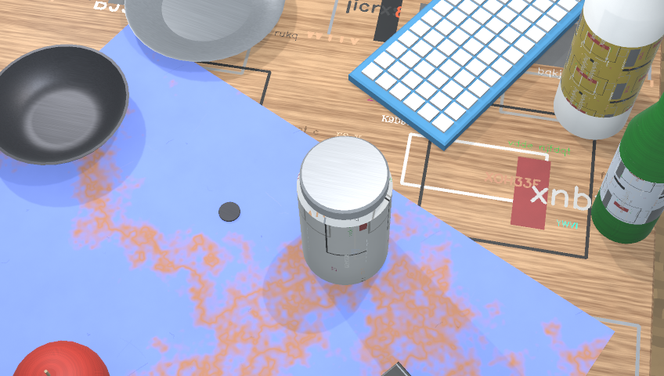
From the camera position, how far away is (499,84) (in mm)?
1008

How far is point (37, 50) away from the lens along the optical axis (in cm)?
101.8

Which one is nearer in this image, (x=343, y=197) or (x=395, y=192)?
(x=343, y=197)

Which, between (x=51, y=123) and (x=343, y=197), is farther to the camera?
(x=51, y=123)

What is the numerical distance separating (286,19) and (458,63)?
0.644 ft

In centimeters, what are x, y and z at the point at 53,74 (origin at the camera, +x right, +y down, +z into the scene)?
(-29.2, -11.9, 102.8)

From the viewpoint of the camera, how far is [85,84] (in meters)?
1.026

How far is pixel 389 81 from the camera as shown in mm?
1009

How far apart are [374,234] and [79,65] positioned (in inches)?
15.46

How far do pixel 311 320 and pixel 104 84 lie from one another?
0.338 m

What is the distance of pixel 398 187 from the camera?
3.169ft

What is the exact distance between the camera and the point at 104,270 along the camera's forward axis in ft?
3.039

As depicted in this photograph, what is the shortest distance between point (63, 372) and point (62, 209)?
21.2 centimetres

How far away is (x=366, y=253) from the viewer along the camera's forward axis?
860 millimetres

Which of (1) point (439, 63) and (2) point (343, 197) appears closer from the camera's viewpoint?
(2) point (343, 197)

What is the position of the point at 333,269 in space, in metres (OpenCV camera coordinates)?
(0.002, 0.074, 0.882)

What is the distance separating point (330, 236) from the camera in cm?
82.5
